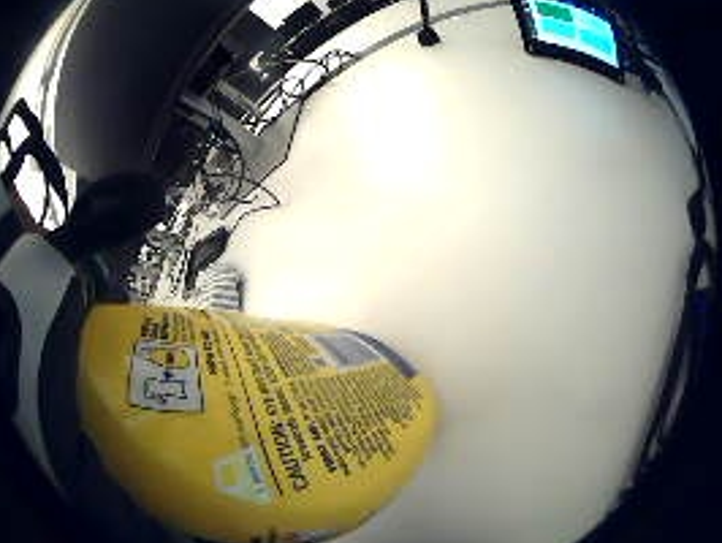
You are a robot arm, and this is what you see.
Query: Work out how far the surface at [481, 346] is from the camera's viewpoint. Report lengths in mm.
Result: 95 millimetres
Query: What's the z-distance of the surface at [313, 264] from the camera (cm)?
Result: 18.0 centimetres
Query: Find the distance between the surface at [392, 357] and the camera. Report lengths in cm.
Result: 9.7 centimetres
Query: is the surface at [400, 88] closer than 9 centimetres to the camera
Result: no
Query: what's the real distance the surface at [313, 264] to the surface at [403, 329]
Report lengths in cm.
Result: 9.9 centimetres
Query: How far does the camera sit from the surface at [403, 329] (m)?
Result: 0.121 metres
